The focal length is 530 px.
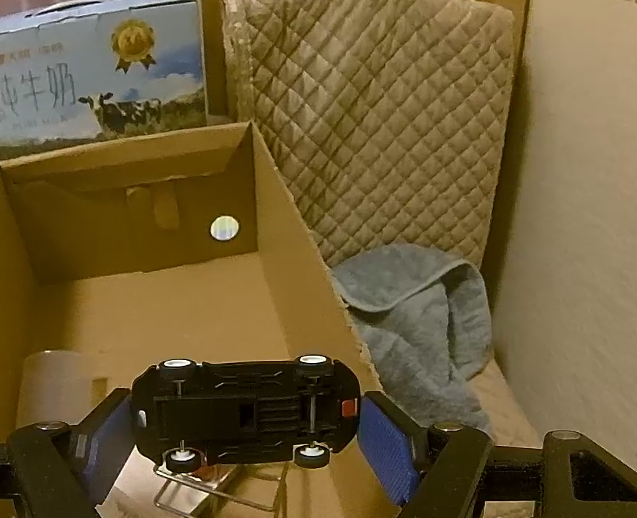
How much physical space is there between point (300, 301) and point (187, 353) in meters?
0.113

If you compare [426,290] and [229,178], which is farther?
[426,290]

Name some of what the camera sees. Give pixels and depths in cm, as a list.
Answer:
- quilted cover (365, 98): 71.5 cm
- grey towel (423, 322): 75.7 cm
- toy car (246, 408): 13.5 cm

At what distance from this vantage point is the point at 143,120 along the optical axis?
568 millimetres

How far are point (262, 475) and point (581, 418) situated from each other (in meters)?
0.639

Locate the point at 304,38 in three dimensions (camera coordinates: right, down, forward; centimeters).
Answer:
(-1.2, -28.4, 66.2)

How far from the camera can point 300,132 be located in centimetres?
71.1

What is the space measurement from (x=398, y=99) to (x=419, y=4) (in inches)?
5.38

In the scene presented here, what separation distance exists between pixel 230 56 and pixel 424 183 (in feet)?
1.110

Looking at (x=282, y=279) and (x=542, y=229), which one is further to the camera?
(x=542, y=229)

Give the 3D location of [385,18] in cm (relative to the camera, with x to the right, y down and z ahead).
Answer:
(9.6, -31.7, 66.8)

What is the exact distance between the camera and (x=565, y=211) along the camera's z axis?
0.767 m

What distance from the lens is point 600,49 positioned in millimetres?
626

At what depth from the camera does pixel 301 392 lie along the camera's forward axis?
13.7 cm

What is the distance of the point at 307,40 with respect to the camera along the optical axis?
0.664m

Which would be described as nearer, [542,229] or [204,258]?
[204,258]

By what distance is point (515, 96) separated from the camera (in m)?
0.843

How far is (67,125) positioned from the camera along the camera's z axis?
0.539m
